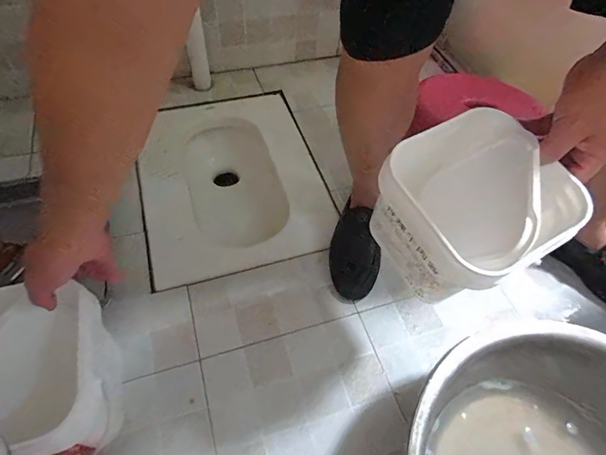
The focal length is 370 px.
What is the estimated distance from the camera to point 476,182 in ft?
1.436

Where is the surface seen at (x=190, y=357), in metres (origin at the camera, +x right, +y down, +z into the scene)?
(-0.195, 0.225, 0.634)

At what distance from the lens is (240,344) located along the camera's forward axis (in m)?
0.654

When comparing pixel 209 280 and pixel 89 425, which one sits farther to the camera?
pixel 209 280

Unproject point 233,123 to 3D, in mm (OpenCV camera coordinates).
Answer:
(-199, -296, 1047)

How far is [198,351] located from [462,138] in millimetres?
541

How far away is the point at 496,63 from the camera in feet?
1.948

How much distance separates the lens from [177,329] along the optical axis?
0.662 metres

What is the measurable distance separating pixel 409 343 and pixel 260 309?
28.2cm

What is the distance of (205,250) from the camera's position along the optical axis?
773 millimetres

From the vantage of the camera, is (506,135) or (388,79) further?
(388,79)

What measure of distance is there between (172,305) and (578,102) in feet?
2.193

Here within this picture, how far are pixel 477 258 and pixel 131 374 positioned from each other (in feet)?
1.809

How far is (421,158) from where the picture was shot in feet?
1.815

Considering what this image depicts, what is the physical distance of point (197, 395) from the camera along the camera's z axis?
602 millimetres

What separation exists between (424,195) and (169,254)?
513 millimetres

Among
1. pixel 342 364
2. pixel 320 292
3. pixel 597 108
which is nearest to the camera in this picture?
pixel 597 108

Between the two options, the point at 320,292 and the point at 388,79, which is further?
the point at 320,292

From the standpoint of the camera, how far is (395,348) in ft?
2.216

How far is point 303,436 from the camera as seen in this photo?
0.579 meters

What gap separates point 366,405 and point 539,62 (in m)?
0.602

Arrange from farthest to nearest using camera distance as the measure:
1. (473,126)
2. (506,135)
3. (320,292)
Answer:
(320,292), (473,126), (506,135)

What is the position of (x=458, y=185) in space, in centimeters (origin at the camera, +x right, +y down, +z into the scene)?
(19.3, -5.2, 46.0)
